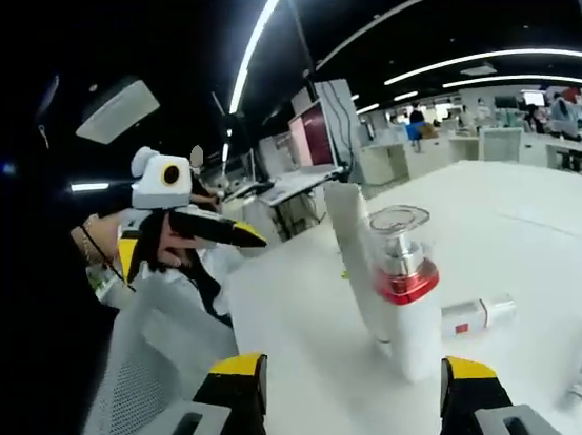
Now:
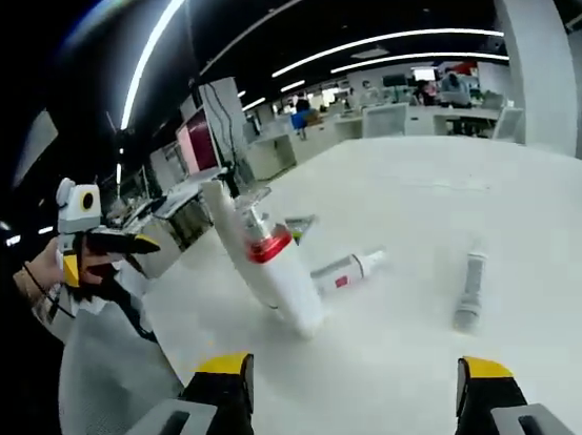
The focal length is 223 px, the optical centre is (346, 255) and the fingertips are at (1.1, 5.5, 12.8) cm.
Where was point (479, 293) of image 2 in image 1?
out of view
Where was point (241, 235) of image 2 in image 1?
[374, 261]
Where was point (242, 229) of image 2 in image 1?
[380, 256]
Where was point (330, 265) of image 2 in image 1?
[453, 306]
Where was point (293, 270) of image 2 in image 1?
[424, 313]
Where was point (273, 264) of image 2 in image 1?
[409, 307]
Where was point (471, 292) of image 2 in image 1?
out of view
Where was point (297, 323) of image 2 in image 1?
[407, 366]
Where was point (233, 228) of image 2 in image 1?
[364, 249]
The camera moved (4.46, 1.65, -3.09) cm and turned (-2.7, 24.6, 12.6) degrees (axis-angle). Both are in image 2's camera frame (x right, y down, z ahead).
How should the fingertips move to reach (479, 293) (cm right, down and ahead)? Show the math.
Same point in image 1: out of view, so can't triangulate
Depth ≈ 21.4 cm
Right of the camera ≈ 14.8 cm
Down from the camera ≈ 4.2 cm
Offset = (right, down, depth) − fingertips = (14.8, 4.2, 21.4) − (1.1, 5.5, 12.8) = (13.7, -1.3, 8.6) cm
Would closing now pinch that exact spot? no
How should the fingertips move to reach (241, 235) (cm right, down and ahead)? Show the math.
Same point in image 1: (374, 261)
Lens distortion: too large to triangulate
Depth ≈ 17.2 cm
Right of the camera ≈ -8.8 cm
Down from the camera ≈ -1.7 cm
Offset = (right, down, depth) − fingertips = (-8.8, -1.7, 17.2) − (1.1, 5.5, 12.8) = (-9.9, -7.2, 4.4) cm
Would closing now pinch that exact spot? no
